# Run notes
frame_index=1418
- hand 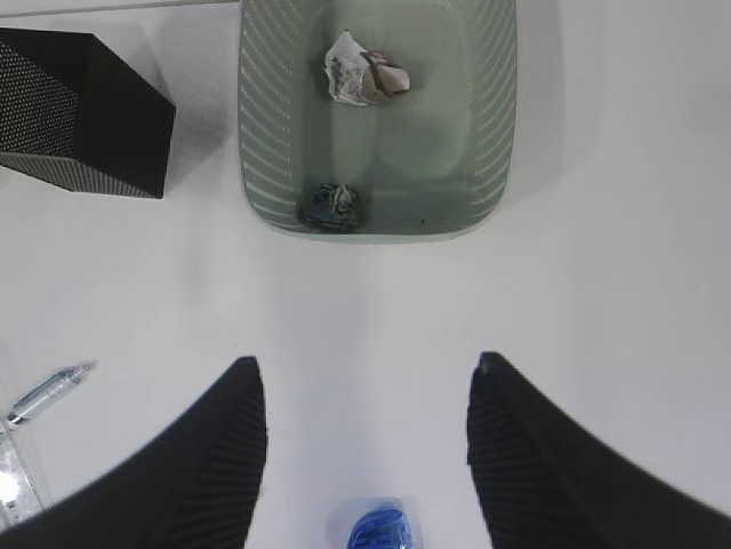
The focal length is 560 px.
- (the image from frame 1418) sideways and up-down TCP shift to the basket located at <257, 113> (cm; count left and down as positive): +6.0, -0.7
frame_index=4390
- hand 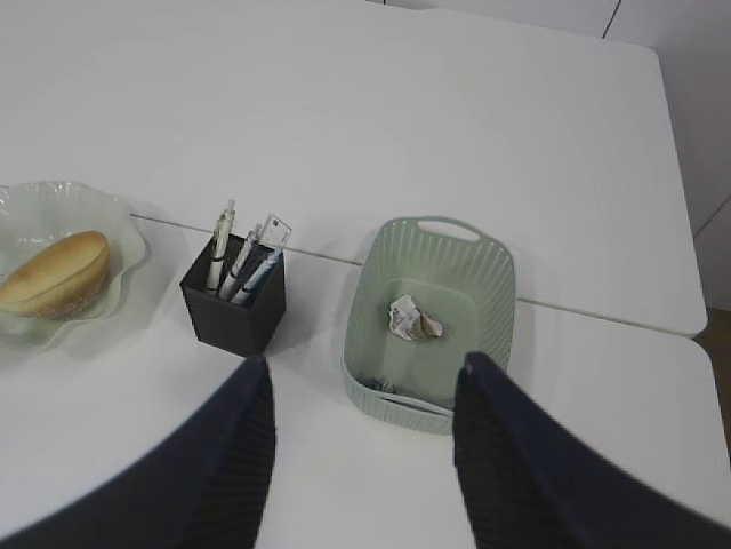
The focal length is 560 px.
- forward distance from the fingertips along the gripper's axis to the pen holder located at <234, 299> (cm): 38.3
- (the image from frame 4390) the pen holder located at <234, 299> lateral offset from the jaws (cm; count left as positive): +11.8
